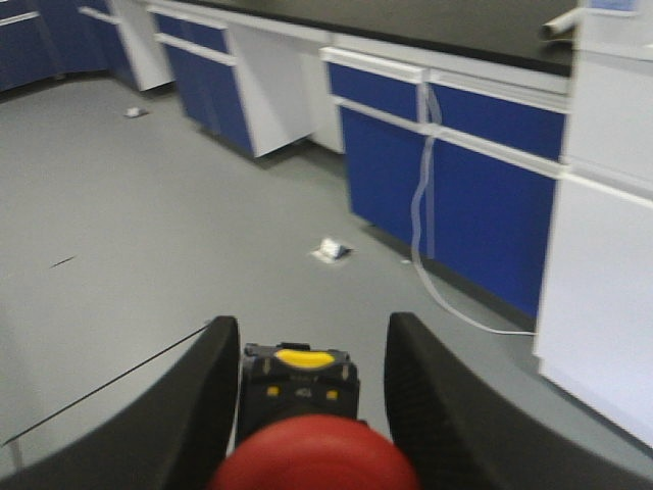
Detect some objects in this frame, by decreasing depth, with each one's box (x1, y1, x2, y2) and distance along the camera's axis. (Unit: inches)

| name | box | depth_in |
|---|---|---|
| blue cabinet | [38, 0, 106, 74] | 151.9 |
| blue cabinet | [84, 15, 137, 87] | 135.6 |
| blue cabinet | [153, 11, 253, 154] | 94.8 |
| blue cabinet | [340, 107, 424, 244] | 60.2 |
| blue cabinet | [328, 62, 424, 121] | 51.9 |
| blue cabinet | [432, 141, 555, 316] | 50.3 |
| white cable | [426, 86, 442, 126] | 49.3 |
| blue cabinet | [432, 84, 565, 160] | 41.3 |

